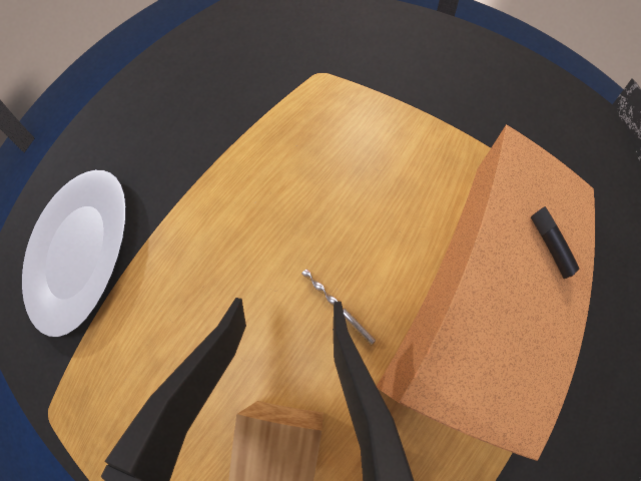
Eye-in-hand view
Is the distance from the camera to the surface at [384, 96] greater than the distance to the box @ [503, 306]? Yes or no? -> yes
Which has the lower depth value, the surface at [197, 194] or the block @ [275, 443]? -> the block @ [275, 443]
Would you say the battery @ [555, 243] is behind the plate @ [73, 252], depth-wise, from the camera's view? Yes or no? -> no
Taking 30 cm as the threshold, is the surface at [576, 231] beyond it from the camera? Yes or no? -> no
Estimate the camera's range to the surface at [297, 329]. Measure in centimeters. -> around 20.0 cm
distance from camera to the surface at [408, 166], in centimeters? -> around 25.6 cm
